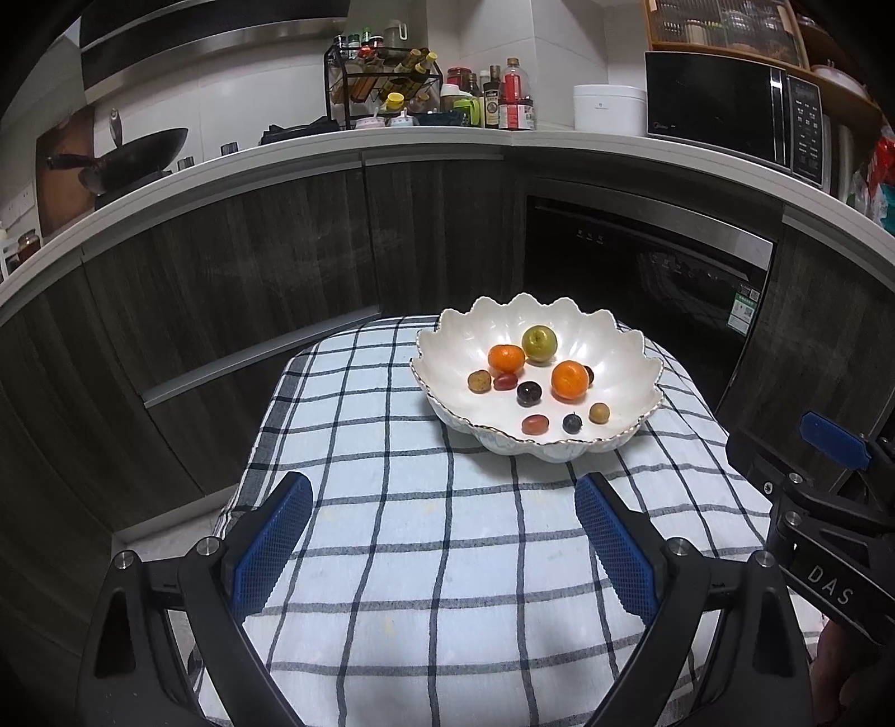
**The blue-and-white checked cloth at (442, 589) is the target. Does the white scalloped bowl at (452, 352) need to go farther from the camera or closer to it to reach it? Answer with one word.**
closer

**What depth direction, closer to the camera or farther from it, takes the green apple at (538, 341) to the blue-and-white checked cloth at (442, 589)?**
closer

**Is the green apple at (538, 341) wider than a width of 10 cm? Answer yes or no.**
no

